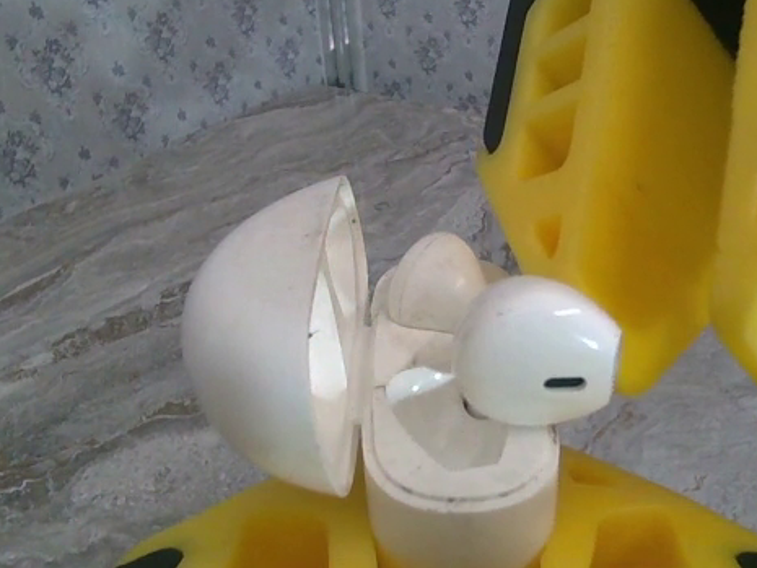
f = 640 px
**If a robot mixed up left and right and fetched what it thought was the right one of the white earbud at x=534, y=347 and the lid in this image, which would it bring, the white earbud at x=534, y=347 or the lid?**
the lid

**If the arm was aimed at the lid but stopped at the white earbud at x=534, y=347, on which side of its target did it miss, left or right?**
right

